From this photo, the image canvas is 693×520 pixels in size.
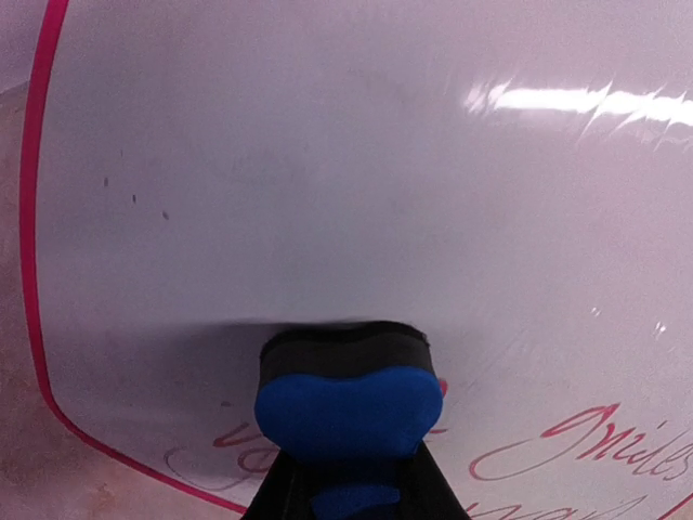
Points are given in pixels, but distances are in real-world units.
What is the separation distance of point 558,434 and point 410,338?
7.2 centimetres

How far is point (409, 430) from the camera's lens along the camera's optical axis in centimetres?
7.4

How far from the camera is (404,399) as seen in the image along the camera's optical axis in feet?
0.236

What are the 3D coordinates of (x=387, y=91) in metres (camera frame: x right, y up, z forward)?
(0.007, 0.031, 0.065)

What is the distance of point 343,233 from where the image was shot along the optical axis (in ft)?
0.252

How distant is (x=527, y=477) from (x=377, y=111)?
13.2 centimetres

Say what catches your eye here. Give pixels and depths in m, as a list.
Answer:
- blue eraser (347, 406): 0.072 m

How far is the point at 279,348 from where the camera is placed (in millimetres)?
83

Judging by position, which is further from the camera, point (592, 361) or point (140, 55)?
point (592, 361)

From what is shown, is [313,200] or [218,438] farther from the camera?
[218,438]

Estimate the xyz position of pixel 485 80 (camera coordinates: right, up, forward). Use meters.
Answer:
(0.026, 0.034, 0.064)

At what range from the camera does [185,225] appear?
7.8cm

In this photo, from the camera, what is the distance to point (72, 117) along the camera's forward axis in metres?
0.069

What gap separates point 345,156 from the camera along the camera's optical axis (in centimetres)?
7.1

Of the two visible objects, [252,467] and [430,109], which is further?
[252,467]

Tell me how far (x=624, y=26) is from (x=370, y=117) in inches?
2.38

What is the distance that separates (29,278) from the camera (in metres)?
0.092
